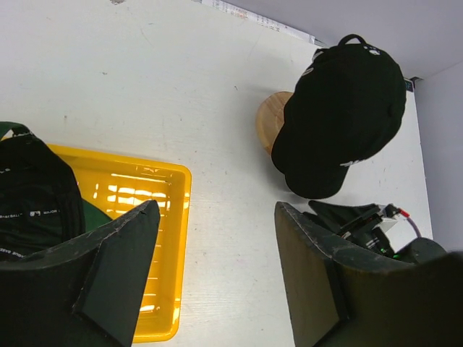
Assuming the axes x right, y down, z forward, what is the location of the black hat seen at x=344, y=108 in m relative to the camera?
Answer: (0.167, -0.095, 0.398)
